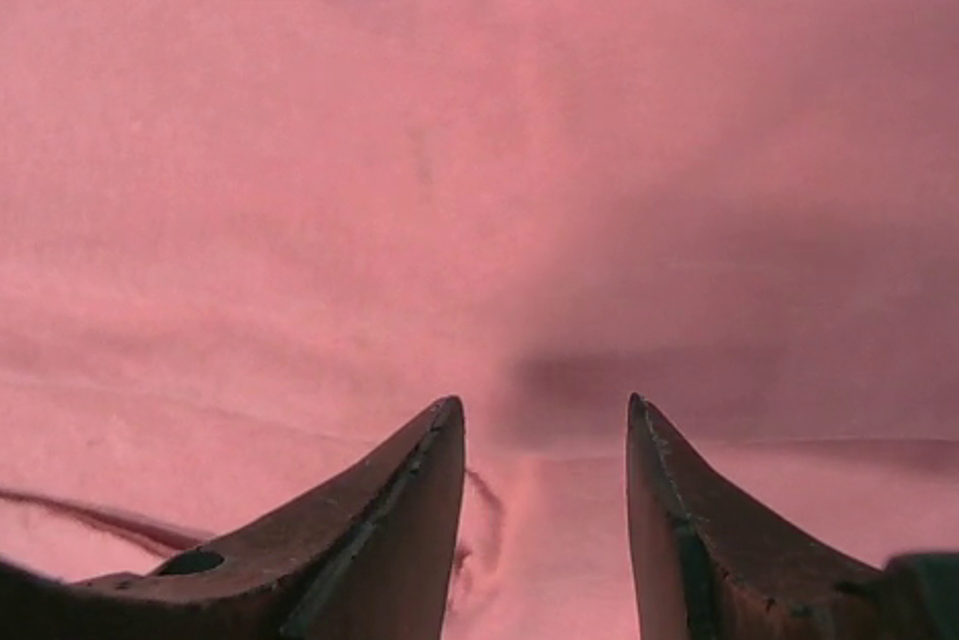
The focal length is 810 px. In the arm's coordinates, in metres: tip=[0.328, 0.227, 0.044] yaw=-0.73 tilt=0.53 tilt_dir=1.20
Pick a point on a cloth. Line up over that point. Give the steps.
Cloth: pixel (248, 197)
Spot straight below the gripper: (565, 374)
Gap right in the image: about -0.071 m
Gap up in the image: about 0.033 m
Image right, in the arm's axes = (cos(yaw), sin(yaw)) = (cos(-0.73), sin(-0.73)) = (0.745, -0.667)
Image up, in the arm's axes = (-sin(yaw), cos(yaw)) = (0.667, 0.745)
Move = gap right * image right + gap up * image up = -0.071 * (0.745, -0.667) + 0.033 * (0.667, 0.745) = (-0.031, 0.072) m
Goal = tip + move = (0.328, 0.227) + (-0.031, 0.072) = (0.297, 0.299) m
Length of the move = sqrt((-0.031)^2 + 0.072^2) = 0.078 m
Lined up before the move (within 0.02 m)? 0.078 >= 0.02, so no
